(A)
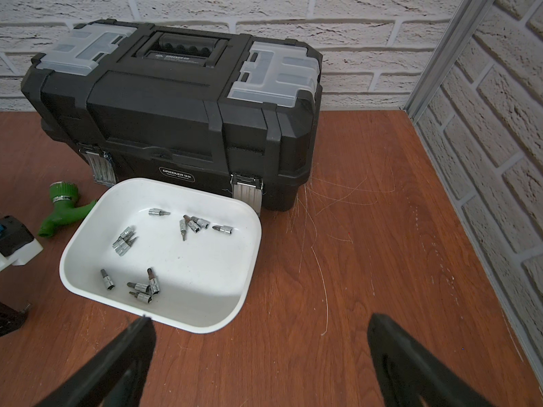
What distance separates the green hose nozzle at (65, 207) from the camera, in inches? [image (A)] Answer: about 14.1 inches
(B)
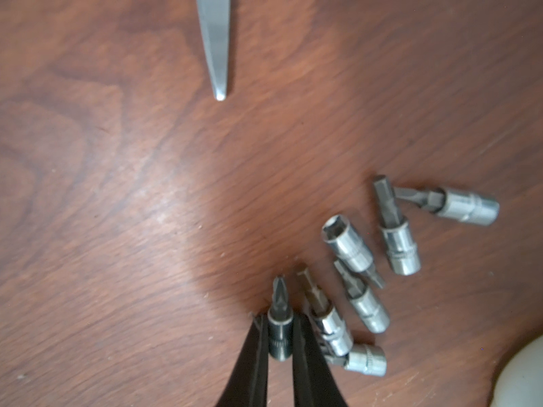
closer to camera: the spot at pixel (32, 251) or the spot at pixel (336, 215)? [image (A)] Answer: the spot at pixel (32, 251)
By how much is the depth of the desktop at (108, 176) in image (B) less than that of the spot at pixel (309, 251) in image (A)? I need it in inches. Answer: 11.5 inches
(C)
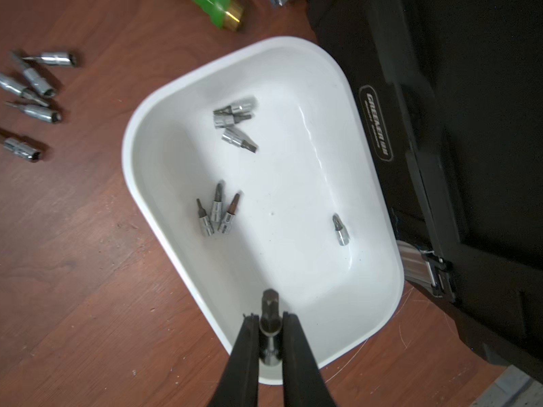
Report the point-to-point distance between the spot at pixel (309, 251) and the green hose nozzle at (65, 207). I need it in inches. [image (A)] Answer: about 15.8 inches
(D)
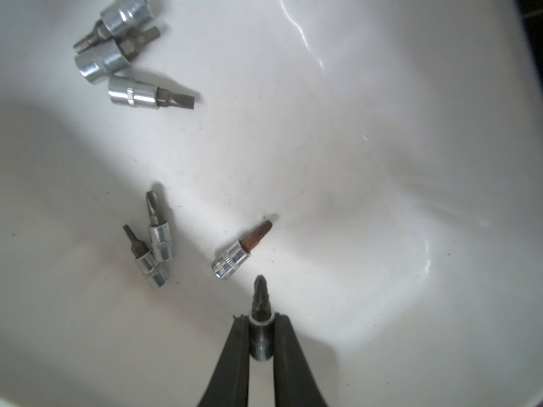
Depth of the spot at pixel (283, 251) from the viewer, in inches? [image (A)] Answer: about 14.2 inches
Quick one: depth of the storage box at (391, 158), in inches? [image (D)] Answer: about 4.5 inches
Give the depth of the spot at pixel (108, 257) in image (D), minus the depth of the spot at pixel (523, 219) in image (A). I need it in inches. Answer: -9.1 inches
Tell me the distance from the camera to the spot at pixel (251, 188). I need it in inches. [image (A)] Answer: about 12.8 inches
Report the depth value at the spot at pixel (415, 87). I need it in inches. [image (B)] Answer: about 2.6 inches
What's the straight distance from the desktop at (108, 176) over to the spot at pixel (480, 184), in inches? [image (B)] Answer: about 4.9 inches
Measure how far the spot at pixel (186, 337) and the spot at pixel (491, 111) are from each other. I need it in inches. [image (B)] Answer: about 5.3 inches
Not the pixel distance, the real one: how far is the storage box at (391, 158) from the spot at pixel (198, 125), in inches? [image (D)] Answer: about 3.7 inches
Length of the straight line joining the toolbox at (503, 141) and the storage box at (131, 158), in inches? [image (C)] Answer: about 8.0 inches
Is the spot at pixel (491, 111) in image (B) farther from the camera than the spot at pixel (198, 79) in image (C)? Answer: no
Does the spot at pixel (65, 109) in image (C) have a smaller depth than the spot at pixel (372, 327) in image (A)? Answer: no
